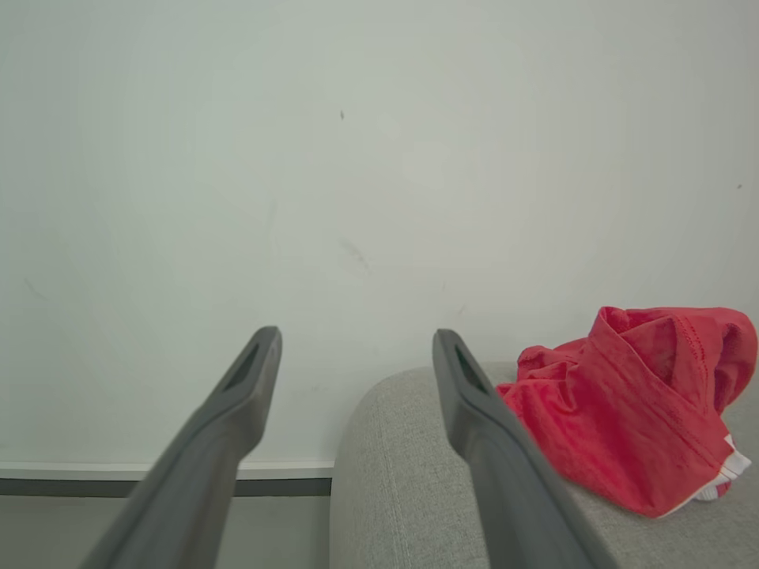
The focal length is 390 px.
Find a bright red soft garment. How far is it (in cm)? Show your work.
Pixel: (618, 397)
Opposite edges: (626, 507), (627, 310)
Size in pixels = sqrt((627 - 626)^2 + (507 - 310)^2) = 197 px
True size ≈ 12.9 cm
Distance = focal length * true size / size in pixels = 390 * 12.9 / 197 = 25.5 cm
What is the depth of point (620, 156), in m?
0.504
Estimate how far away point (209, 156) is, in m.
0.466
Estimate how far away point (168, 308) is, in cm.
52.8
